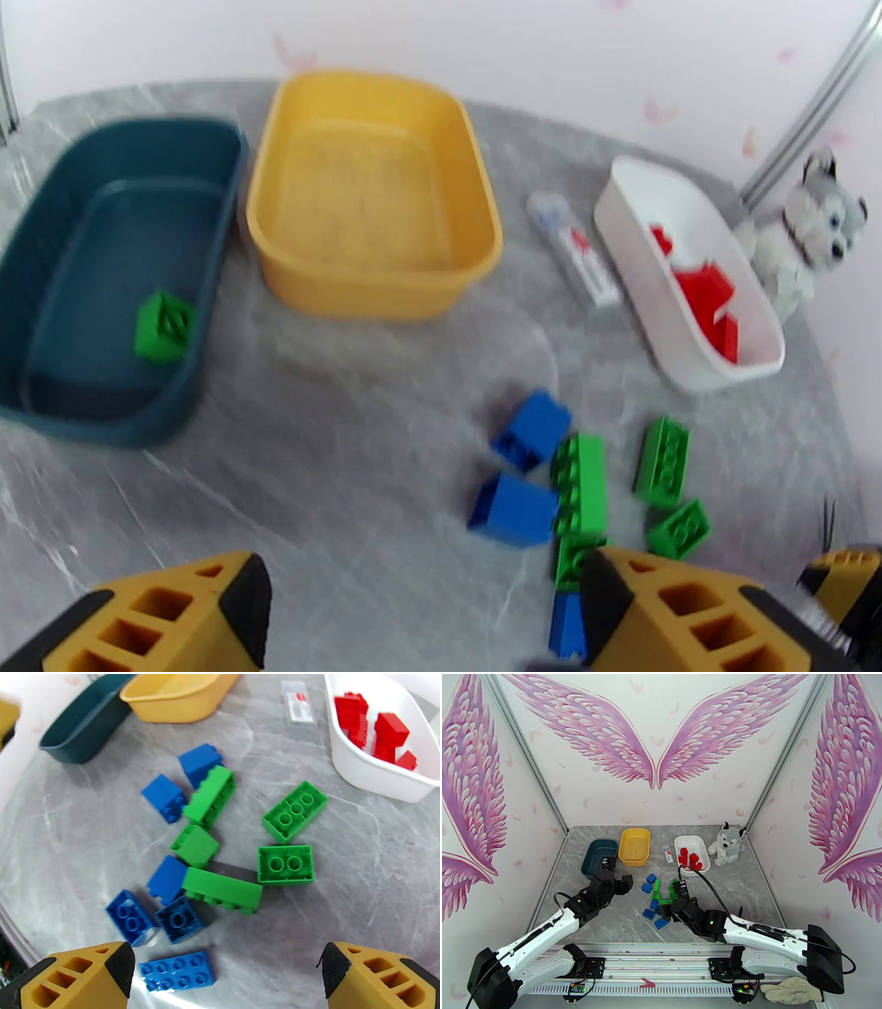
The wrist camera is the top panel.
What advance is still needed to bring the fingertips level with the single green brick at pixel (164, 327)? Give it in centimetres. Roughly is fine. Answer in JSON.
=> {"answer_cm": 16}
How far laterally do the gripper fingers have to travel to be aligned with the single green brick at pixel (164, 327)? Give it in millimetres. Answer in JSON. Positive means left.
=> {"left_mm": 158}
